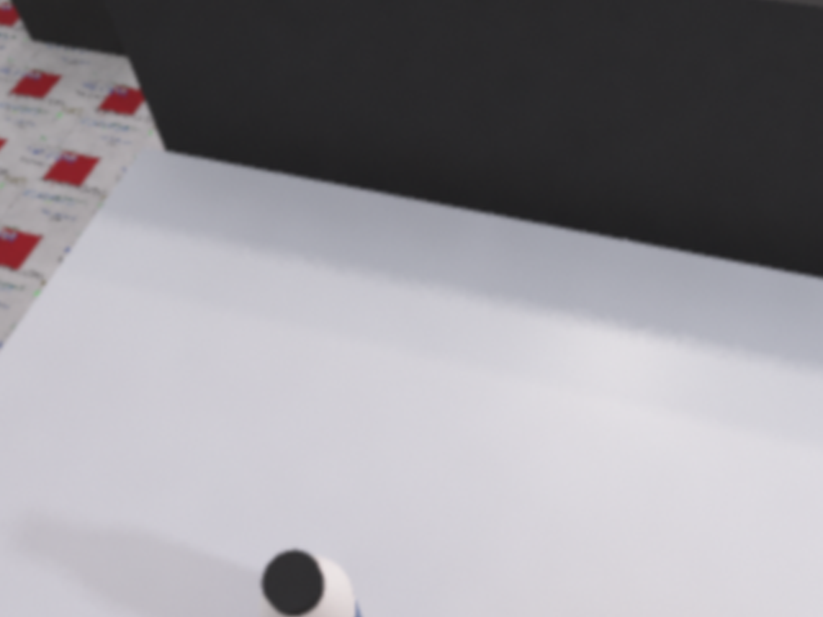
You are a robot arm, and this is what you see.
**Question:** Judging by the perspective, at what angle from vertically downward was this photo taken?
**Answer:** Roughly 37 degrees

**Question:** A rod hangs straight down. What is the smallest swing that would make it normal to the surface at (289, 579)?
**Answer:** Roughly 0 degrees

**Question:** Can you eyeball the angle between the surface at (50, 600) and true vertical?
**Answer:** Roughly 90 degrees

